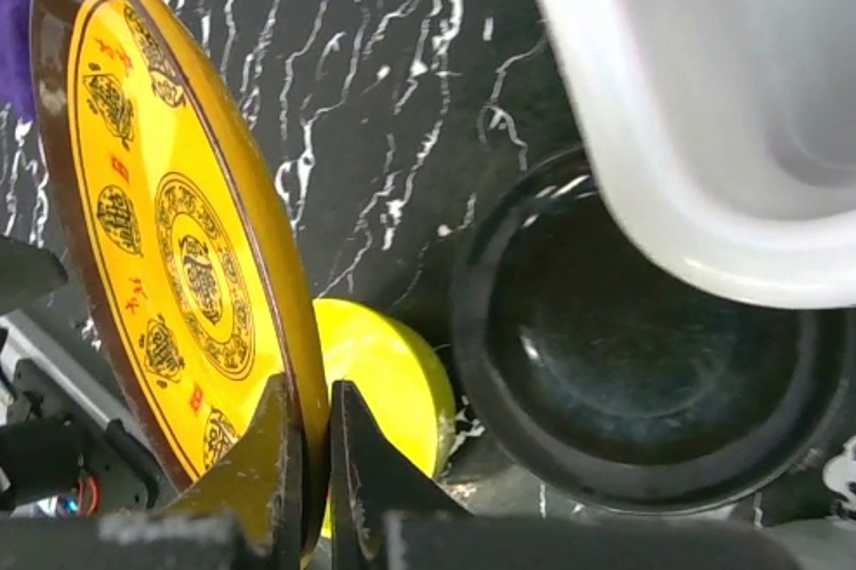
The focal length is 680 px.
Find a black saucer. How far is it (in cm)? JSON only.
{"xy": [646, 393], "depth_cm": 27.9}
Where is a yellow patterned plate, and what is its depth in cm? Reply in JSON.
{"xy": [179, 240], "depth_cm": 18.6}
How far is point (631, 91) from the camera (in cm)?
16.2
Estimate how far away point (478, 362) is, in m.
0.323
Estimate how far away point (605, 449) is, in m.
0.290
